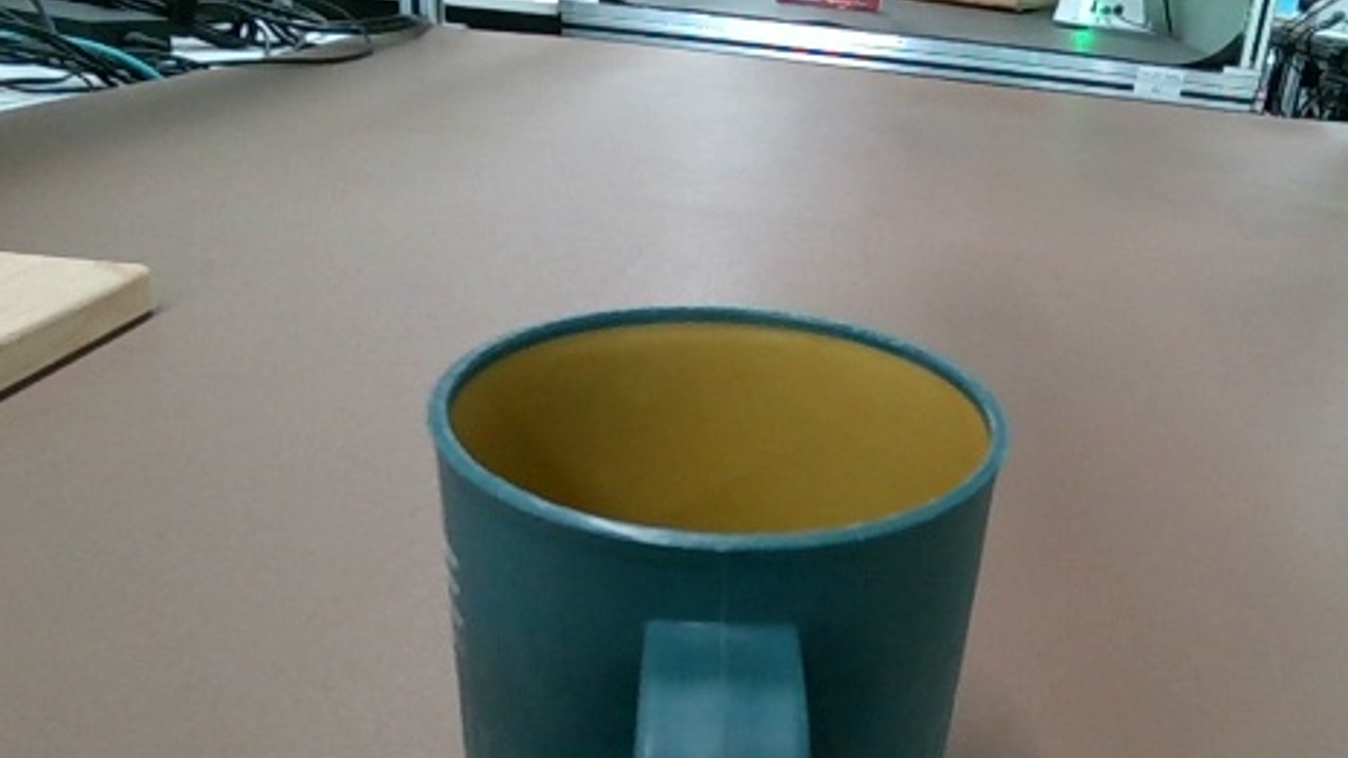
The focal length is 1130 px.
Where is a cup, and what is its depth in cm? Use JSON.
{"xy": [718, 510], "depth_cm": 20.5}
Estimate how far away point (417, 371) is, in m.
0.399
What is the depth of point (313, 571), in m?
0.279
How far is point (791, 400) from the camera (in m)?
0.199
